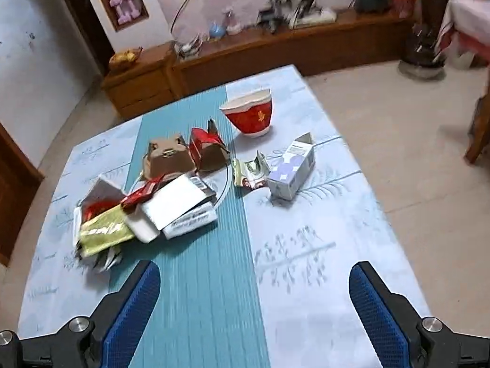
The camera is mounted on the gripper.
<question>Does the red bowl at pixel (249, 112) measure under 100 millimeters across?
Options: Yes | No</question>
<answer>Yes</answer>
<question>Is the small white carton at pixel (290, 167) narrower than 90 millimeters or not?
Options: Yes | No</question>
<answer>Yes</answer>
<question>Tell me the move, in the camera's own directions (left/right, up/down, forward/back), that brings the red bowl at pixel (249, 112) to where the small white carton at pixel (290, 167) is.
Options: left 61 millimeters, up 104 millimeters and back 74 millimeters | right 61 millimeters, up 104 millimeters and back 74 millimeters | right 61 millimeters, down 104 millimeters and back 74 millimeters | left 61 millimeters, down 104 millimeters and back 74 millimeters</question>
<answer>right 61 millimeters, down 104 millimeters and back 74 millimeters</answer>
